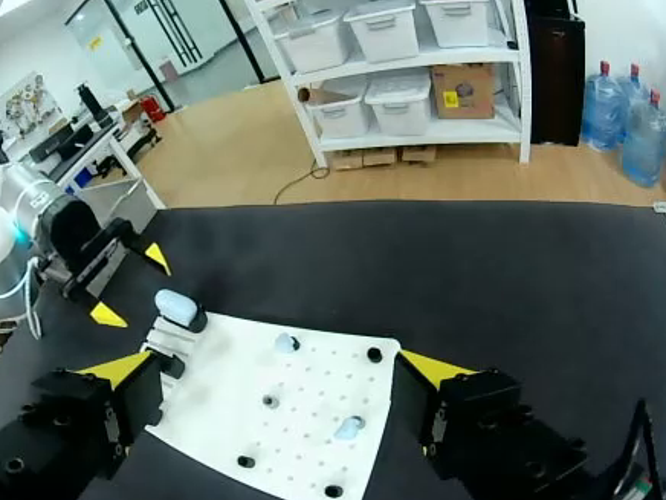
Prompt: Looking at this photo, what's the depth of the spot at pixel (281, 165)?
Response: 2.02 meters

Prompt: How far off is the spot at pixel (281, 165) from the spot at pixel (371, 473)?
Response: 1.98 meters

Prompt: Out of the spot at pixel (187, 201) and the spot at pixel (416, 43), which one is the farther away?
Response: the spot at pixel (187, 201)

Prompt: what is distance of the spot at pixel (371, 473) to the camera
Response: 0.21 meters

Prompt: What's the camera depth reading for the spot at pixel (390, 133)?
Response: 1.58 meters

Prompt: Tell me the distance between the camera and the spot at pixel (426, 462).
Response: 0.20 meters

